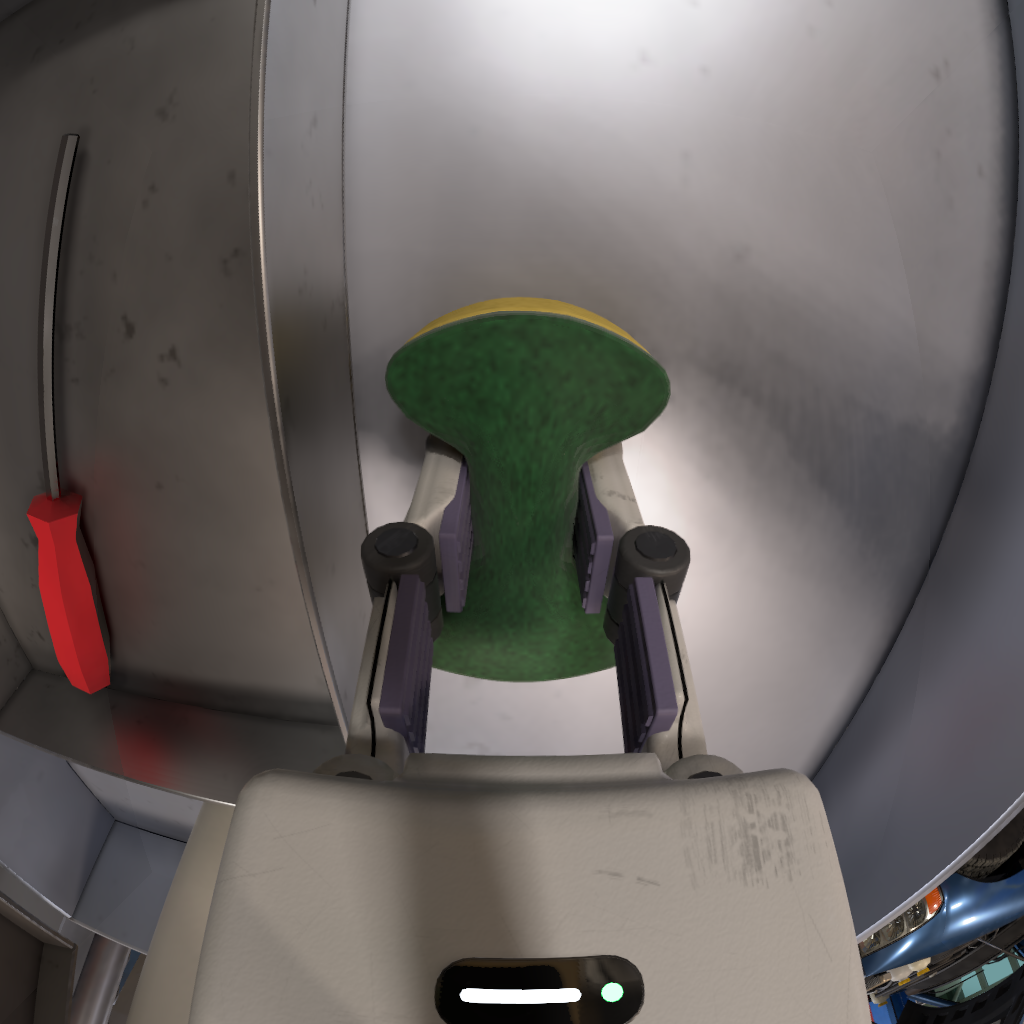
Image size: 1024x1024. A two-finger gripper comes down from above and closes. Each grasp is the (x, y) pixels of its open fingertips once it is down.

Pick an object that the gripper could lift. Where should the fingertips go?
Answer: [[35, 449], [88, 464]]

